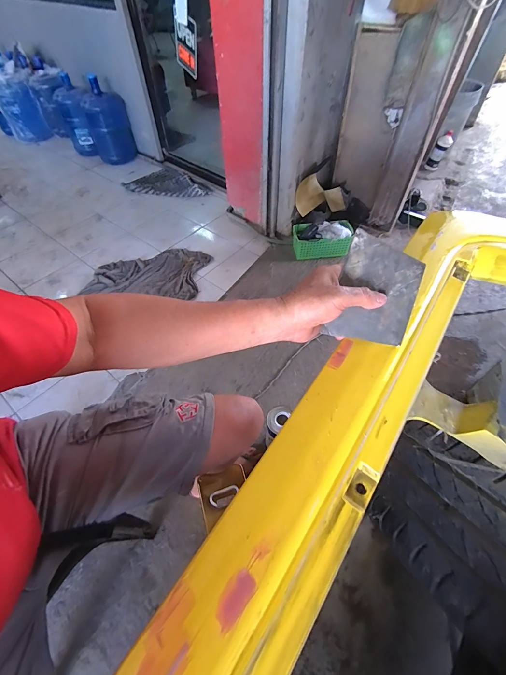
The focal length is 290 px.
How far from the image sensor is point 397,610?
712mm

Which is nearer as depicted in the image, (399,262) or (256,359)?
(399,262)

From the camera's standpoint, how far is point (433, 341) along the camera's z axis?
386 millimetres

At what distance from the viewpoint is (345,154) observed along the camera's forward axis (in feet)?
5.768

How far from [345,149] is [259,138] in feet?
1.989

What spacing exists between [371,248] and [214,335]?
9.27 inches

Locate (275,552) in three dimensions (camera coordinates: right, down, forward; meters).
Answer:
(0.019, 0.180, 0.247)

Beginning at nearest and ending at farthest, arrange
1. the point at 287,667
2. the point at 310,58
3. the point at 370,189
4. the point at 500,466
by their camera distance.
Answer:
the point at 287,667
the point at 500,466
the point at 310,58
the point at 370,189

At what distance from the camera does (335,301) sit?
341mm

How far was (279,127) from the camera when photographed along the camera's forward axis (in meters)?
1.302

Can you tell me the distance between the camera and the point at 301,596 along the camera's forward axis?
0.778 ft

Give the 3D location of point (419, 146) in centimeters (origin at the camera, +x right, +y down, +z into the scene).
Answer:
(84.2, -96.4, 148.9)

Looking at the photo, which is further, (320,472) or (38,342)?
(320,472)

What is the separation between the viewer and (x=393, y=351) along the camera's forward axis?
1.184 feet

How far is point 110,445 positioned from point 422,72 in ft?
6.117

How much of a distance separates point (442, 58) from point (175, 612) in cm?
195.3

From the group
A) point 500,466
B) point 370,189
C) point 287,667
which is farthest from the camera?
point 370,189

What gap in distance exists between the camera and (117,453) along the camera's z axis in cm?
44.2

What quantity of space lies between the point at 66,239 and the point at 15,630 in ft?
5.817

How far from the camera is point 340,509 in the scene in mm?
271

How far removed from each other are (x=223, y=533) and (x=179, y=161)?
2.639m

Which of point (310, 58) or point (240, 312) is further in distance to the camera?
point (310, 58)

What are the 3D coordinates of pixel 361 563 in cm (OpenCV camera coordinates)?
(29.3, 61.0, 79.5)
